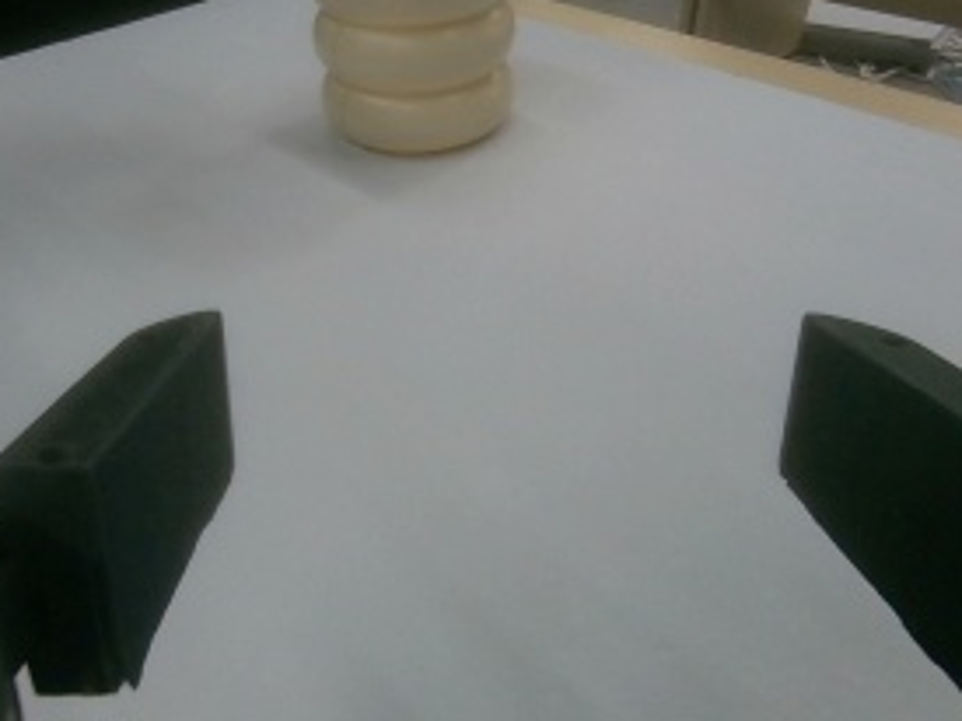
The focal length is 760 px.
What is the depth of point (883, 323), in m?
0.277
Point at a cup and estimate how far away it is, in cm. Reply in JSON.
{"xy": [414, 26], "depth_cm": 34.8}
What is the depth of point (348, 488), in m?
0.230
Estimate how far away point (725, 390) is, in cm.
25.5
